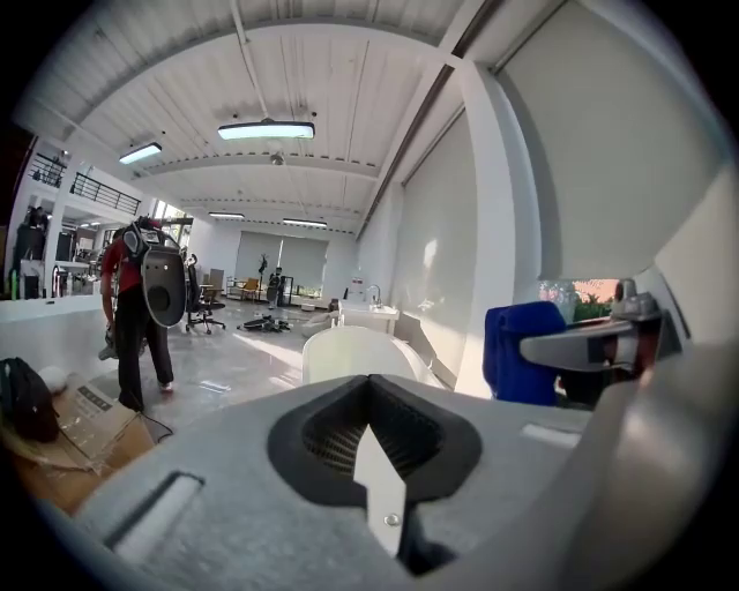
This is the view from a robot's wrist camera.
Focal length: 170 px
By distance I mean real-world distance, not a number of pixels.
### Calculate the distance from the spot at pixel (359,354) to the spot at pixel (434,320). A rough figure will do.
0.6 metres

### Is the camera closer to the bathtub at pixel (352,351) than to the spot at pixel (319,291)? Write 1 for yes and 0 for no.
1

### What distance separates the spot at pixel (434,320) from the camera? A rough figure will do.
1.2 metres

### How far does the spot at pixel (359,354) lie from the point of view of this shot? A rough figure will do.
1.2 metres

### Does the spot at pixel (280,257) lie farther from the camera than the spot at pixel (340,147)? Write 1 for yes and 0 for no.
1

